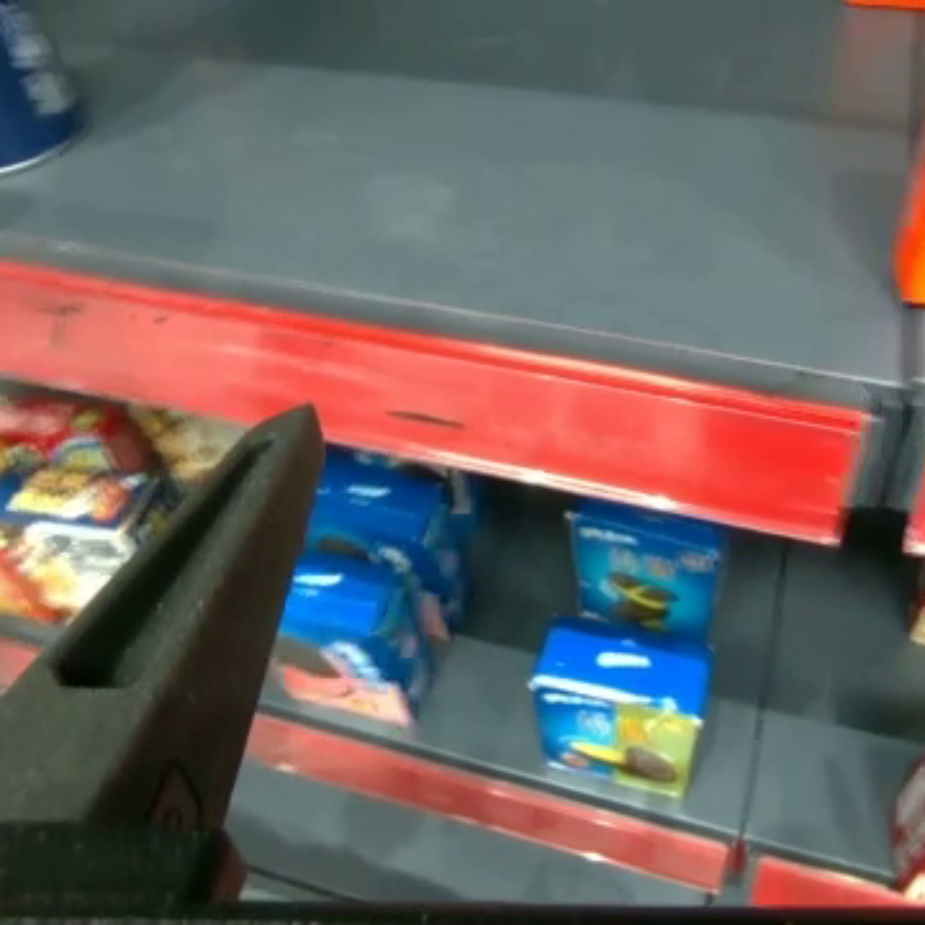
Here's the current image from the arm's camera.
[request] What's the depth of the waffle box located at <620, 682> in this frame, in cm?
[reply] 47.5 centimeters
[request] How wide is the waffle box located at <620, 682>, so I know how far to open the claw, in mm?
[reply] 100 millimeters
